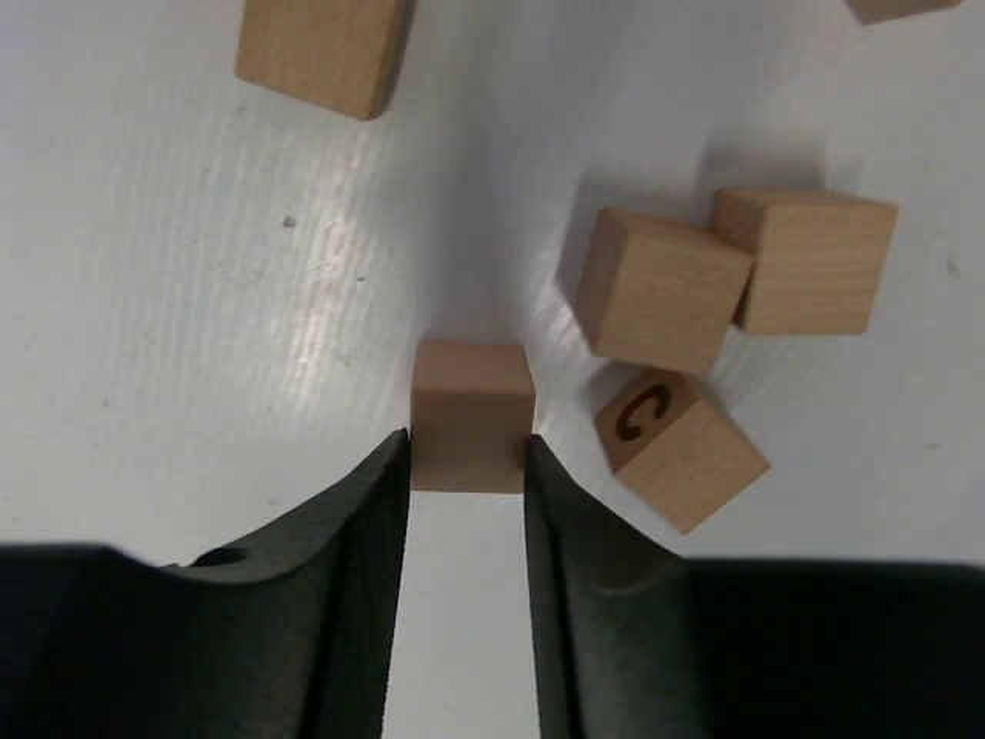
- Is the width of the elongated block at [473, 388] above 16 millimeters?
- Yes
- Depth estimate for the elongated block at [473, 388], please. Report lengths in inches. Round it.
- Approx. 6 inches
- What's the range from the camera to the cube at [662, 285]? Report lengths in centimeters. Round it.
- Approx. 13 centimeters
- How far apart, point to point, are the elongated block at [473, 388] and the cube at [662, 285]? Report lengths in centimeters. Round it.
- Approx. 5 centimeters
